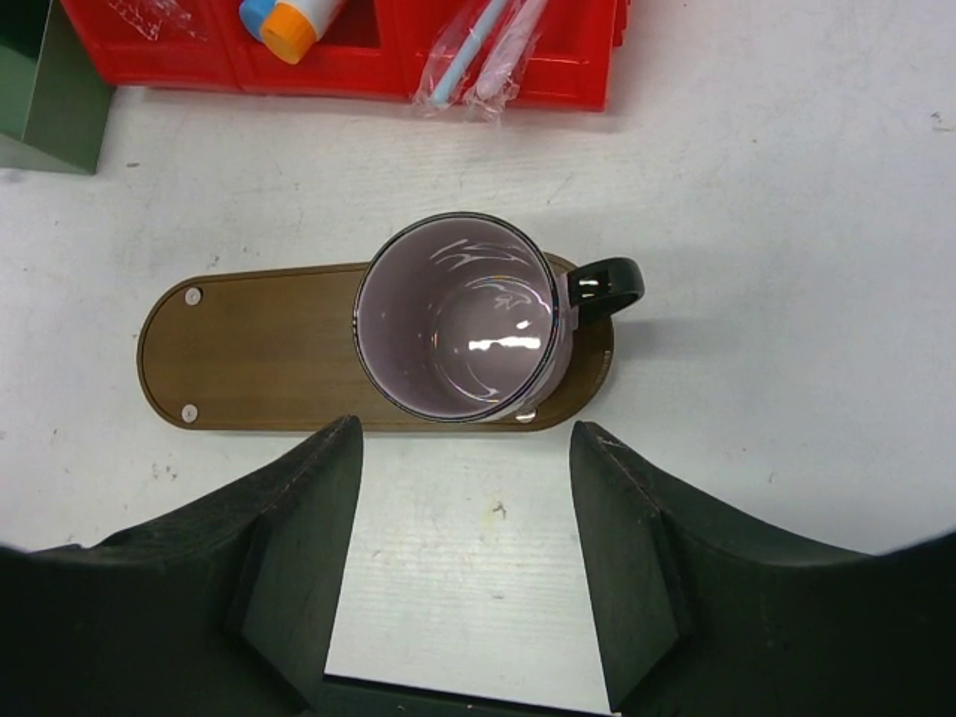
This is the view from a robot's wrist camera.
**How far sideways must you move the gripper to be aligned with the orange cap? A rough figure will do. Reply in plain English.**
Should be 4 in left.

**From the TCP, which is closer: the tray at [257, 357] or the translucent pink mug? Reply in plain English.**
The translucent pink mug is closer.

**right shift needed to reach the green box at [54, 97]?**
no

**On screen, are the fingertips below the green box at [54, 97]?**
Yes.

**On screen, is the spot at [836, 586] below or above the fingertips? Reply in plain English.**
The spot at [836, 586] appears below the fingertips in the picture.

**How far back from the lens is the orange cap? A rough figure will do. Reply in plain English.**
13 in from the camera.

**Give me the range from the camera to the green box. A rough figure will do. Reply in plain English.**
Its depth is about 16 in.

